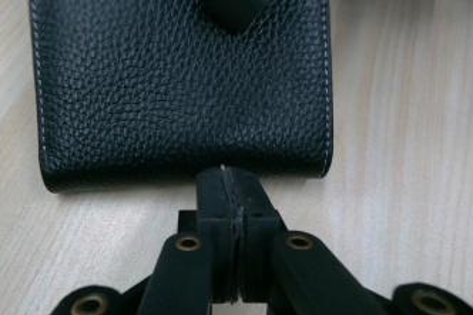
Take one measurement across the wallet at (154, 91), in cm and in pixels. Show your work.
Actual size ≈ 10.1 cm
Opposite edges: (36, 96), (331, 84)
Apparent size = √((331 - 36)² + (96 - 84)²) = 295 px
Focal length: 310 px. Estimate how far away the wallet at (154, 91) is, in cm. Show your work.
Depth = focal length × actual size / apparent size = 310 × 10.1 / 295 = 10.6 cm
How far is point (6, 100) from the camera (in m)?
0.129
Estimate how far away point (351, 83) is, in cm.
14.0
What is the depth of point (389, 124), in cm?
13.2
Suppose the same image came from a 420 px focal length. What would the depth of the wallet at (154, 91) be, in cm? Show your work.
Depth = focal length × actual size / apparent size = 420 × 10.1 / 295 = 14.4 cm
